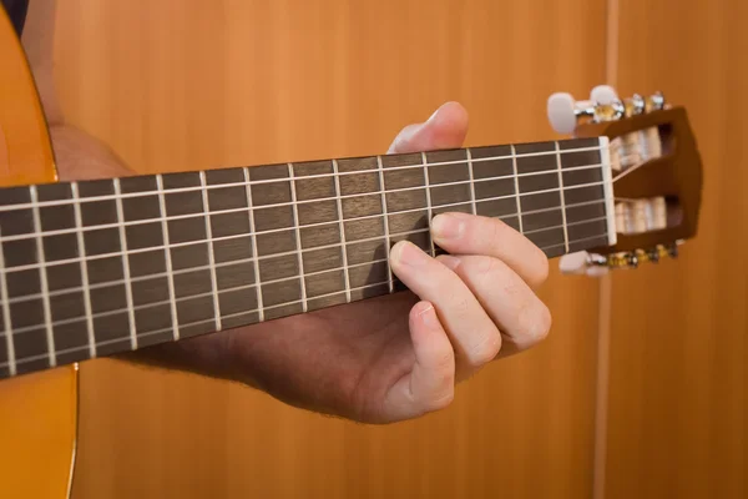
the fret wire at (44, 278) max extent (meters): 0.058
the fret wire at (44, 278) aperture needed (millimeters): 2
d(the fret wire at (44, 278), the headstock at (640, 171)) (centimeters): 27.9
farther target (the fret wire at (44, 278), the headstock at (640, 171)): headstock
